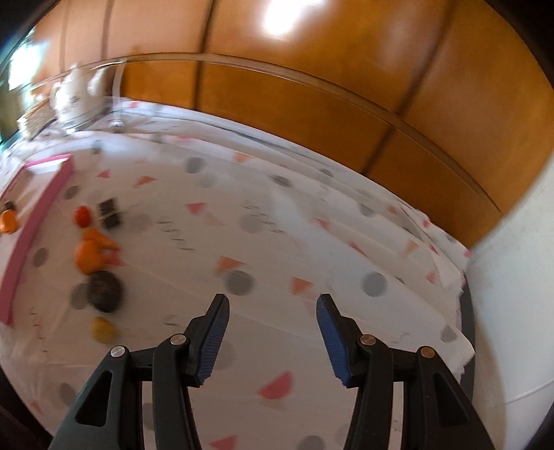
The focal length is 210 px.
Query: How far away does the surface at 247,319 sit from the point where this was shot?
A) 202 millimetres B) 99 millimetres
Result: A
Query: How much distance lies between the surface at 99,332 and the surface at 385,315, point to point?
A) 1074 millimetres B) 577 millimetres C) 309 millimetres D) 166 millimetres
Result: C
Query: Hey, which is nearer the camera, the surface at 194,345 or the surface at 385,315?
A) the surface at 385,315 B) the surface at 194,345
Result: B
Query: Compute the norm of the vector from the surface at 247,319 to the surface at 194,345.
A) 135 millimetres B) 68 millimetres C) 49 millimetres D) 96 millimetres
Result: A
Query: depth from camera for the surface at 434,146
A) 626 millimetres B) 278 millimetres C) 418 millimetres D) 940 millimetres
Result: B
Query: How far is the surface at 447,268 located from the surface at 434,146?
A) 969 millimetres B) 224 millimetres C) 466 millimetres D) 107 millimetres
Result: B
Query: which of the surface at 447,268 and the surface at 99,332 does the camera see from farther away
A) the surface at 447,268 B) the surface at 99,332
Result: A
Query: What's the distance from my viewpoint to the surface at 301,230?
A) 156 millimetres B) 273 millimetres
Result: B
